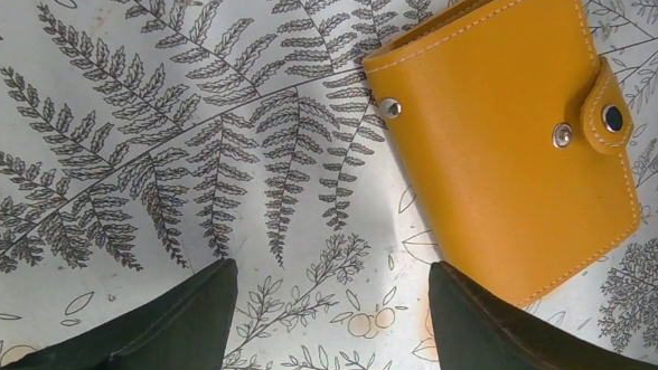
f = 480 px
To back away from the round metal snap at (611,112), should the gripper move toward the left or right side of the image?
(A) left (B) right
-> A
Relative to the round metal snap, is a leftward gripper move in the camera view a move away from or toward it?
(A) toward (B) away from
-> B
